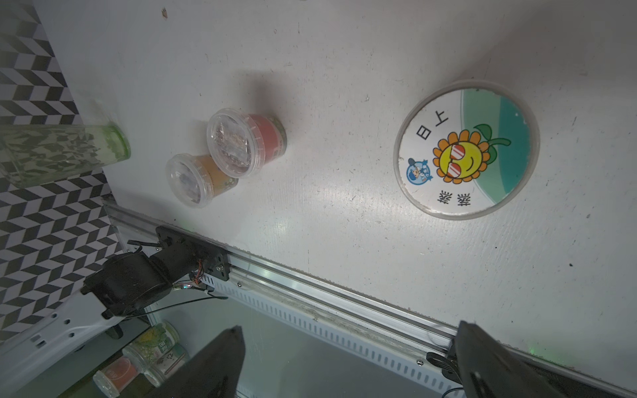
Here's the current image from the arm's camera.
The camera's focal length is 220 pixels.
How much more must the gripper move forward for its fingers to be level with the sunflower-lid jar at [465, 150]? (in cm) 7.8 centimeters
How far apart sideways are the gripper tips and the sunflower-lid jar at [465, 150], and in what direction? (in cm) Right 8.1 centimeters
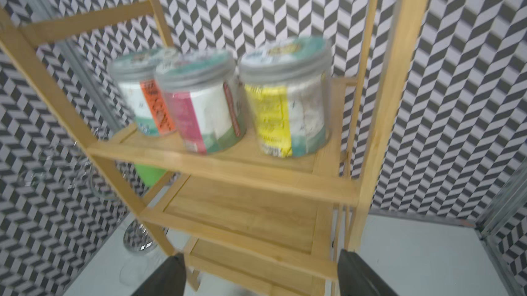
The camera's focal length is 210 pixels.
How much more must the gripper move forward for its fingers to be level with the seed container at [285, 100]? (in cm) 10.4 centimeters
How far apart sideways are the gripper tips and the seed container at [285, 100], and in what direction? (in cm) Right 3.1 centimeters
